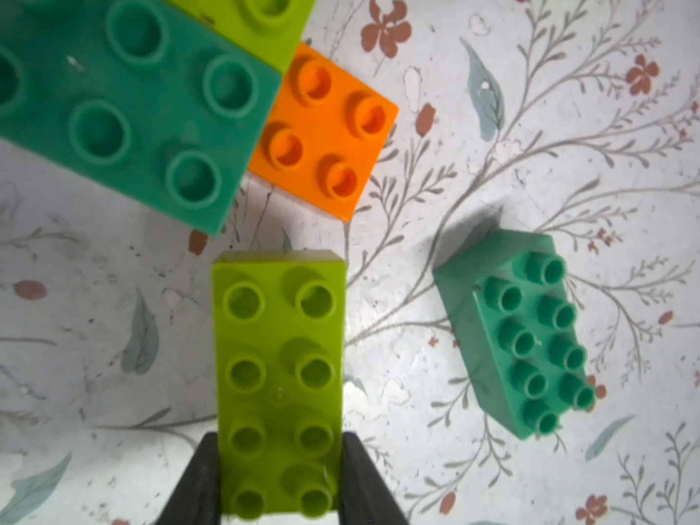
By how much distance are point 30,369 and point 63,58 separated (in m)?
0.085

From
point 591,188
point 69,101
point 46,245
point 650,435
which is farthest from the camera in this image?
point 650,435

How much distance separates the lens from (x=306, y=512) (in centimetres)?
7.8

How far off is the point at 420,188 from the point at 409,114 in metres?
0.022

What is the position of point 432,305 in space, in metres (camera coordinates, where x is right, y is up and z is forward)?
(0.028, -0.015, 0.126)

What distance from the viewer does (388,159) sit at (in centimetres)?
10.8

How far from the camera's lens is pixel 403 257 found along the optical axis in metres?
0.117

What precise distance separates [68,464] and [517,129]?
0.590 feet

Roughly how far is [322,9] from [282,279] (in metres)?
0.073

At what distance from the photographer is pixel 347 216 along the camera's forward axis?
9.4cm

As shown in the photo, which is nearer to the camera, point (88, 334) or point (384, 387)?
point (88, 334)

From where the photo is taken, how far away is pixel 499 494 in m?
0.155

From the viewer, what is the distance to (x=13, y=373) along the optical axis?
7.8 centimetres

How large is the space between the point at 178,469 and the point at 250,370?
0.062 metres

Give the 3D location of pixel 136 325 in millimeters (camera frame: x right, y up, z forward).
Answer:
(-65, -18, 89)

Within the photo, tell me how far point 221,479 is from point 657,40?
192mm

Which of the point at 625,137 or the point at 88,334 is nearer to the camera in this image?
the point at 88,334

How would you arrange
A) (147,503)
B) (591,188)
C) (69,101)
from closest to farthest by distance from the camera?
1. (69,101)
2. (147,503)
3. (591,188)

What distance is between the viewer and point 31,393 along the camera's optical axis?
0.081 metres

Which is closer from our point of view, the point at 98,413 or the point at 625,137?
the point at 98,413

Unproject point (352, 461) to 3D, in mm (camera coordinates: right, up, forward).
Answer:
(0, -45, 80)

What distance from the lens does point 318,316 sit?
7.5cm

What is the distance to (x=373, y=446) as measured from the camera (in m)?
0.127
